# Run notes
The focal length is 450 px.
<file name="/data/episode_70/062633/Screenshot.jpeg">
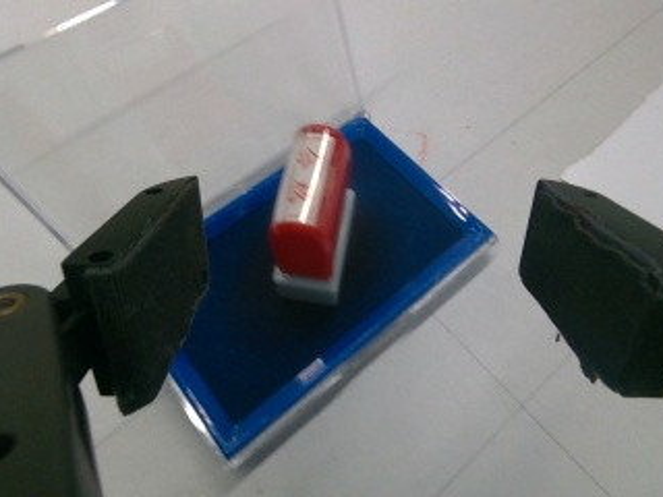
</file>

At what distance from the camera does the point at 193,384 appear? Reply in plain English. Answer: That's 161 mm.
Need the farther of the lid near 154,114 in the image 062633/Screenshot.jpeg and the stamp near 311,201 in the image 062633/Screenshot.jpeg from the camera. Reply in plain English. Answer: I think the lid.
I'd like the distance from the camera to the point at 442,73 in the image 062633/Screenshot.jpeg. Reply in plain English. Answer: 244 mm or so.
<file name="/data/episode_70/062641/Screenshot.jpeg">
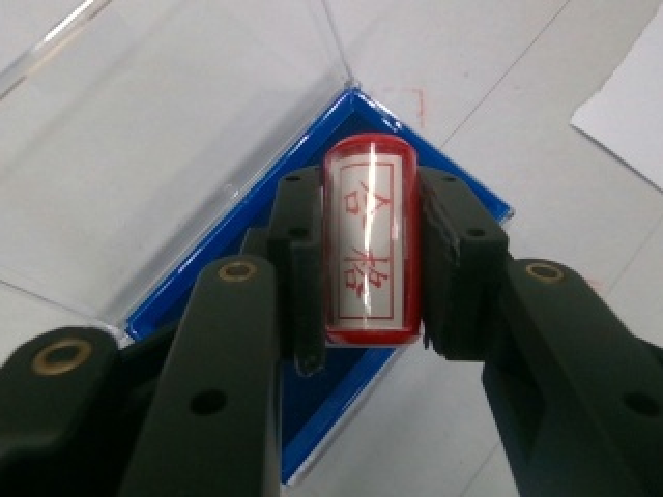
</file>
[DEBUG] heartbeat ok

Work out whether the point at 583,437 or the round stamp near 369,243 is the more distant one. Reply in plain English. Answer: The round stamp near 369,243 is the more distant one.
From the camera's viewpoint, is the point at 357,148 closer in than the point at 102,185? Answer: yes
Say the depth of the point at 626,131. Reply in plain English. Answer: It's 197 mm away.
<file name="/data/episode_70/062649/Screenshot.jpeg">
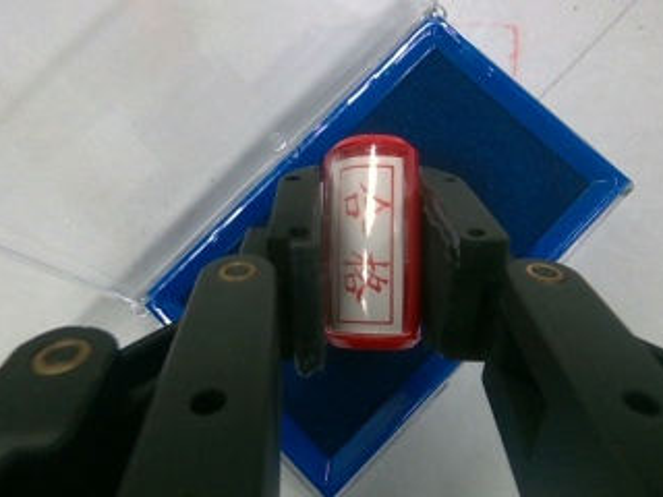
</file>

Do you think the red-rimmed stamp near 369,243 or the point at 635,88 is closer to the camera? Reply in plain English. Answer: Closer: the red-rimmed stamp near 369,243
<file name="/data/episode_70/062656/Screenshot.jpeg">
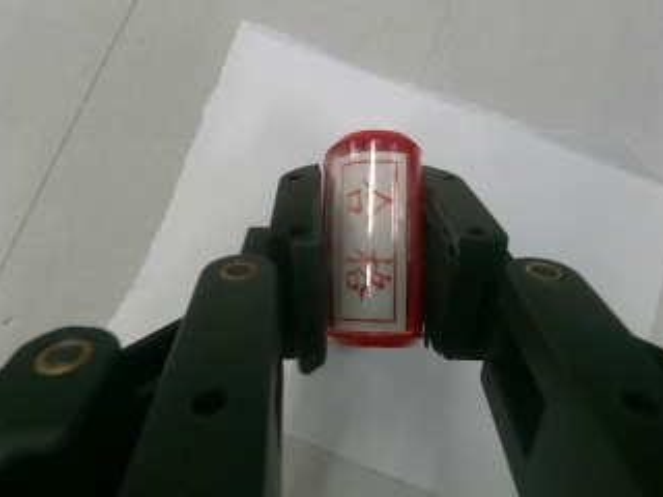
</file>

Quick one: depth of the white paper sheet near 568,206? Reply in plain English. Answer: Roughly 134 mm.
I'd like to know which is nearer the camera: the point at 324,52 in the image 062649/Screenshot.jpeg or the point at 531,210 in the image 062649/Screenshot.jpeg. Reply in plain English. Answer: The point at 531,210 in the image 062649/Screenshot.jpeg, I think.
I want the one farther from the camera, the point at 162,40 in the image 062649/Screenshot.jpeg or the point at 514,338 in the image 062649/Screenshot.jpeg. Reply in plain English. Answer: The more distant is the point at 162,40 in the image 062649/Screenshot.jpeg.
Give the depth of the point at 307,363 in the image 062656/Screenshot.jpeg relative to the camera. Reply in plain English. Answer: It's 92 mm away.
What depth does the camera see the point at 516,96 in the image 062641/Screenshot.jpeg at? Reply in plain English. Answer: I'd say 202 mm.
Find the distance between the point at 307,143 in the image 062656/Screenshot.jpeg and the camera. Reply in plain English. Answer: 134 mm.
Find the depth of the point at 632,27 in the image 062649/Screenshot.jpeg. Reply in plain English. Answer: That's 159 mm.
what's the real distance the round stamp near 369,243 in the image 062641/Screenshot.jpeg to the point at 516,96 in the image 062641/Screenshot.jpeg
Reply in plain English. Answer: Looks like 144 mm.
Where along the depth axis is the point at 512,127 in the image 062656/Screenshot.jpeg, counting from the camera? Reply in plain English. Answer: 137 mm, roughly.
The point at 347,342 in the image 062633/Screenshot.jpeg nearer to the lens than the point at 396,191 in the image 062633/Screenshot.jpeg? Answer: yes
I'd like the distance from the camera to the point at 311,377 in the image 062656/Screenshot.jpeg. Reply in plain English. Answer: The point at 311,377 in the image 062656/Screenshot.jpeg sits about 126 mm away.
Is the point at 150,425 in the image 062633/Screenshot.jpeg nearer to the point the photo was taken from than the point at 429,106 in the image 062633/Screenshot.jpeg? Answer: yes
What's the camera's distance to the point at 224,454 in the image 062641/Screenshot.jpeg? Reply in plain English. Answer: 47 mm, roughly.
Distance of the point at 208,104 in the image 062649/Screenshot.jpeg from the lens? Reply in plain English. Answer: It's 163 mm away.
